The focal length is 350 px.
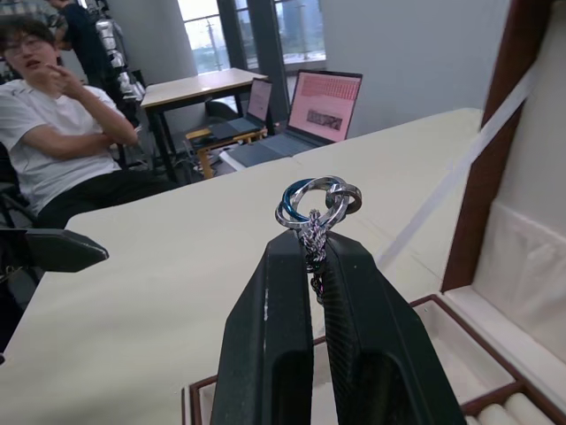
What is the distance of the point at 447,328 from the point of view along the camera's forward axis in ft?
0.651

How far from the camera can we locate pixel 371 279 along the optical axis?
0.241 ft

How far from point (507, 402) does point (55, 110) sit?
1.516 m

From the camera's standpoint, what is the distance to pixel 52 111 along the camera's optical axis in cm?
125.4

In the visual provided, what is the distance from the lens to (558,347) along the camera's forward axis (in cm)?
16.6

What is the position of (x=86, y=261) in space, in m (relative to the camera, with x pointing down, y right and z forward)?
(0.031, -0.120, 0.212)

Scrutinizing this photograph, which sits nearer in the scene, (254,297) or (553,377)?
(254,297)

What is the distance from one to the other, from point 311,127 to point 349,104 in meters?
0.182

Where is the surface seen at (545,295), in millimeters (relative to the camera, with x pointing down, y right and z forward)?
(42, 132, 170)

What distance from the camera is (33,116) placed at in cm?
120.6

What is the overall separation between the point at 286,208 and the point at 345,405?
54mm

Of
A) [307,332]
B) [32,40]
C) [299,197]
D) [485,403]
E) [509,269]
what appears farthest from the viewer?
[32,40]

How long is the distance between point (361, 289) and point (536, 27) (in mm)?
167

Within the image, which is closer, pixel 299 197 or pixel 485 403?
pixel 299 197

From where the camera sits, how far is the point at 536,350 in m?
0.175

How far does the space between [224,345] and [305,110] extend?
115.4cm

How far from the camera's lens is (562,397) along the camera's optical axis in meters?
0.154

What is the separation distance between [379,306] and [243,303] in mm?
27

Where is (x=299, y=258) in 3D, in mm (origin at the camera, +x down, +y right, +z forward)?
(10, 4, 77)

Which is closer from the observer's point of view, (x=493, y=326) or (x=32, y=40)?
(x=493, y=326)

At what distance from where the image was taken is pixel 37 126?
1.207 metres

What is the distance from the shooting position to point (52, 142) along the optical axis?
123.2 centimetres

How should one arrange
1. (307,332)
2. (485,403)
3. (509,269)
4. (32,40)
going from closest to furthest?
(307,332)
(485,403)
(509,269)
(32,40)
